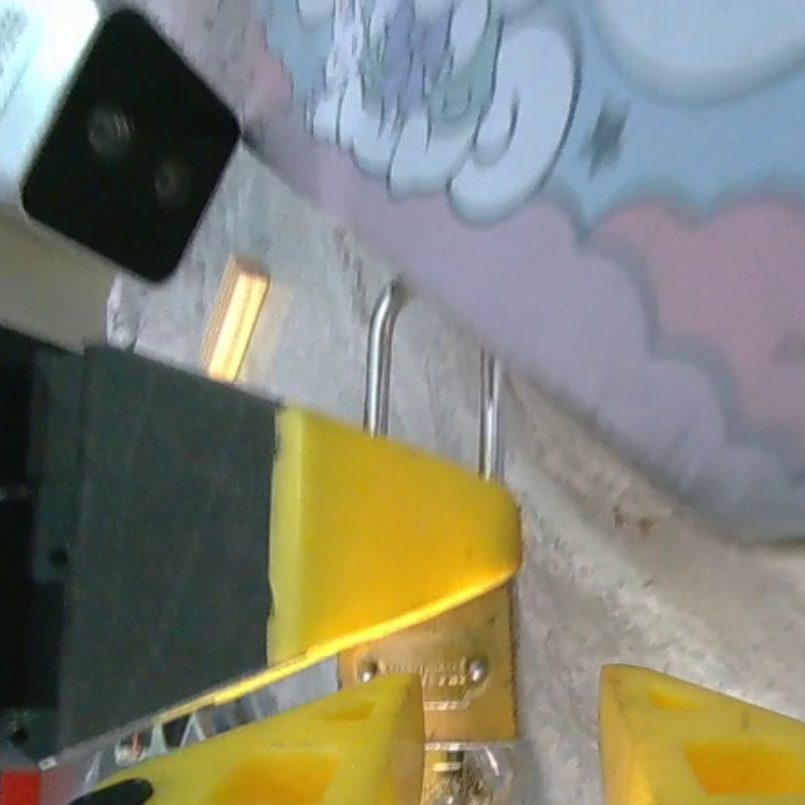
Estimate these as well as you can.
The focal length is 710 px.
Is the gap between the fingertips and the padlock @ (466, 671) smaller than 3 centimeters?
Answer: Yep.
